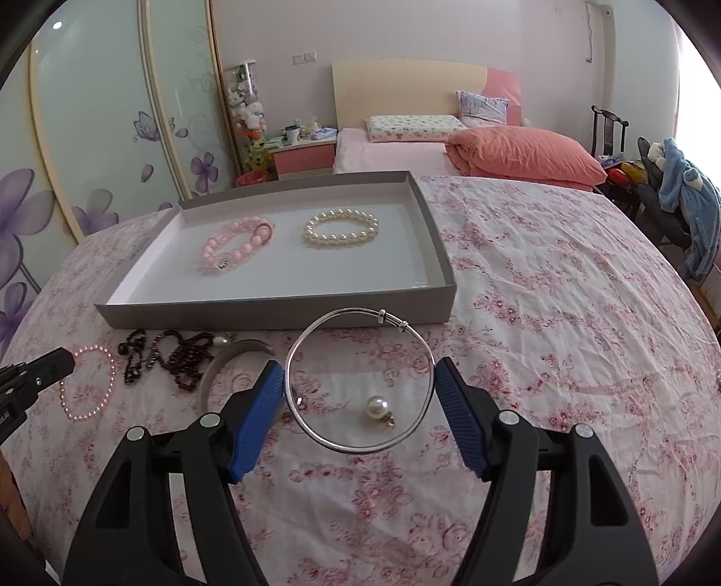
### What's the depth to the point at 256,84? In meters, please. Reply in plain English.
Estimated at 1.56 m.

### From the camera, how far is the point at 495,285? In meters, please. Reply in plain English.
The point at 495,285 sits about 0.21 m away.

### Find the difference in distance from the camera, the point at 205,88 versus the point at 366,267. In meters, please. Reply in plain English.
Close to 1.12 m.

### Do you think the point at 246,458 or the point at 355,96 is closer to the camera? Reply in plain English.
The point at 246,458 is closest.

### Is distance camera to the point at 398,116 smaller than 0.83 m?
no

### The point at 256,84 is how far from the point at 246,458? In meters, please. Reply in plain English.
About 2.34 m.

